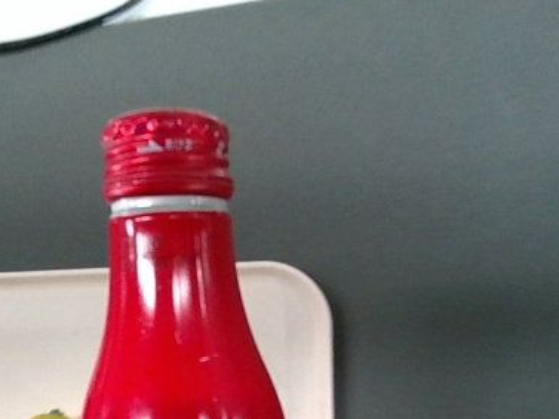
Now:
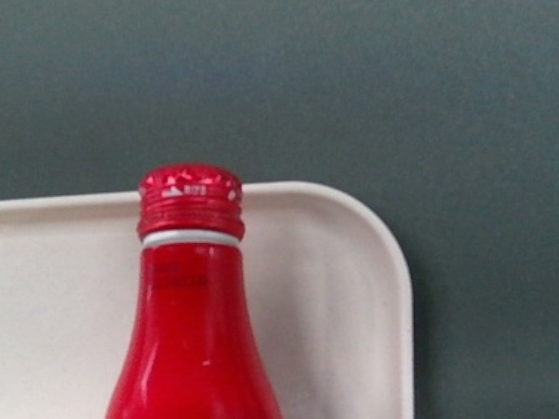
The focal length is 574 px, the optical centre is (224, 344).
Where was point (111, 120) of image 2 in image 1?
hidden
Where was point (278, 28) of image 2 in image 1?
[253, 157]
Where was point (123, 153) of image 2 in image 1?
hidden
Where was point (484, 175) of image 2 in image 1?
[376, 252]
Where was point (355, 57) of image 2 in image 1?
[300, 177]
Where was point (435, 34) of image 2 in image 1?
[348, 165]
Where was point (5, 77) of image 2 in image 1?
[80, 182]
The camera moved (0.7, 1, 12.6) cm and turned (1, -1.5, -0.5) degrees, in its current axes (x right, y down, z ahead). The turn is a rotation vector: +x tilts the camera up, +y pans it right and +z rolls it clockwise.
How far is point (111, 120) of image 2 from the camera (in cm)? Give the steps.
In image 1: hidden, so can't triangulate
Depth ≈ 20.5 cm
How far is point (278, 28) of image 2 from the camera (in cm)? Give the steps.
In image 1: (253, 157)
Lens distortion: small
Corrected for the turn = (253, 157) rotated by (-1, 1.5, 0.5) degrees = (269, 168)
Parallax in y = 168 - 28 = 140 px
Pixels from centre = 168 - 344 = -176 px
Depth = (focal length * move down - pixels from centre * move ahead) / parallax = (574 * 1 - (-176) * 12.6) / 140 = (574 - (-2217.6)) / 140 = 2791.6 / 140 = 19.9 cm
